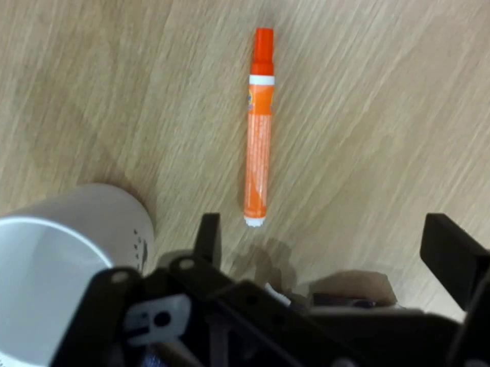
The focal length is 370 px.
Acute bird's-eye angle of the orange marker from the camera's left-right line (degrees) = 88
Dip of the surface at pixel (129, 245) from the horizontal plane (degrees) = 83
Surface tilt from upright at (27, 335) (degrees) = 9
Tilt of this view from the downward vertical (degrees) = 17
